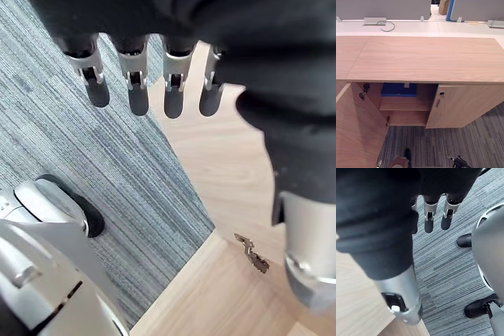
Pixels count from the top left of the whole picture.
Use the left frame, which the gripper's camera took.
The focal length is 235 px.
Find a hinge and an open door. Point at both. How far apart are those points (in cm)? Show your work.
Hinge: at (251, 252), depth: about 54.1 cm
Open door: at (251, 196), depth: about 41.5 cm
Difference across the image: about 15.7 cm
Depth difference = 54.1 - 41.5 = 12.6 cm
Total distance = sqrt(difference across the image^2 + depth difference^2) = sqrt(15.7^2 + 12.6^2) = 20.1 cm
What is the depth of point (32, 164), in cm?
54.3
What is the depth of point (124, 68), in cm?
13.7
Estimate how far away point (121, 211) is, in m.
0.606
